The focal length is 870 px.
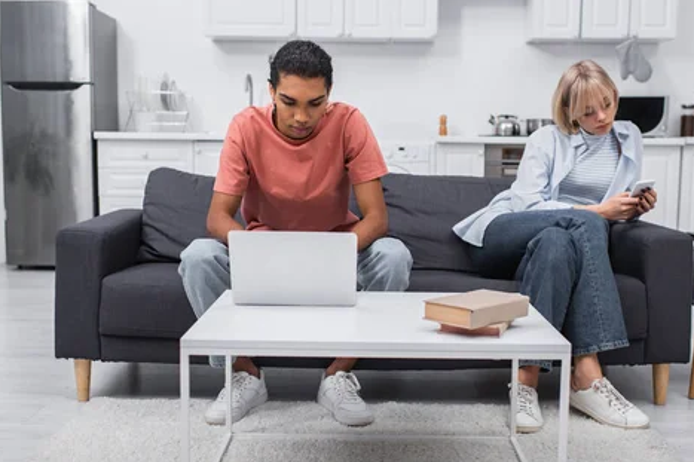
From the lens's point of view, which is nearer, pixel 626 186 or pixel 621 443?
pixel 621 443

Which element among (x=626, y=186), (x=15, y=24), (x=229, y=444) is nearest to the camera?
(x=229, y=444)

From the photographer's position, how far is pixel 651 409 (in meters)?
2.37

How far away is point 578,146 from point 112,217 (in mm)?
1403

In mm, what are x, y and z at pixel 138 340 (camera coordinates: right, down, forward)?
(-565, 299, 2352)

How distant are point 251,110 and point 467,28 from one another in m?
3.20

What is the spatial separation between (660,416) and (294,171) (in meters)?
1.17

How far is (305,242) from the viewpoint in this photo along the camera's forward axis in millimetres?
1682

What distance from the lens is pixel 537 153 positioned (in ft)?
8.32

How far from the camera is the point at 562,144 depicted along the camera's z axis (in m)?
2.55

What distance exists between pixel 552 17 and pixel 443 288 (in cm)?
293

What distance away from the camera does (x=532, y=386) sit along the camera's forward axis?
2.26 meters

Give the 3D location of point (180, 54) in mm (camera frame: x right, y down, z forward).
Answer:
(-1008, -1071, 5270)

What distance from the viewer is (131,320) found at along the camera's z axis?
232cm

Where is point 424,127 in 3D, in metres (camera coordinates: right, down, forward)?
(0.47, -0.63, 5.26)

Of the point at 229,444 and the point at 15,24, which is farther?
the point at 15,24

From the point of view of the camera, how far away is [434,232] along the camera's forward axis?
8.80 ft

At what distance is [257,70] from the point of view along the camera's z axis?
5.26 metres

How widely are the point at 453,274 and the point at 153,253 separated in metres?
0.92

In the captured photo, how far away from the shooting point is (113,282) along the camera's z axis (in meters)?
2.33

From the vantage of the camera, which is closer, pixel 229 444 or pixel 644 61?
pixel 229 444

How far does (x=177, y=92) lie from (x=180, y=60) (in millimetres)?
292

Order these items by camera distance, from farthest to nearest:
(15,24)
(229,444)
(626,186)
(15,24) > (626,186) > (229,444)
